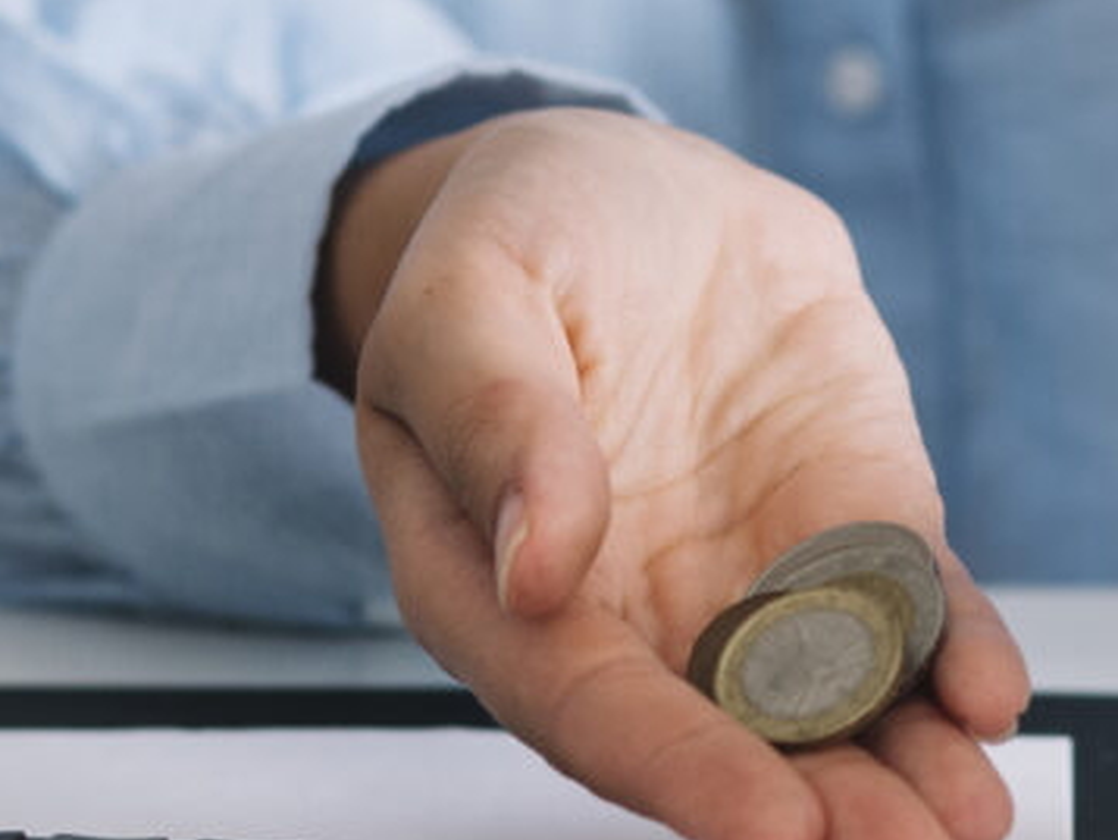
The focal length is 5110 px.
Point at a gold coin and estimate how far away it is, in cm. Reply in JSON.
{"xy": [806, 659], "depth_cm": 61.9}
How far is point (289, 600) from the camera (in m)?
0.803
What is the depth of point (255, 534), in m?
0.797
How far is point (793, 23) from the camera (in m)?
1.032
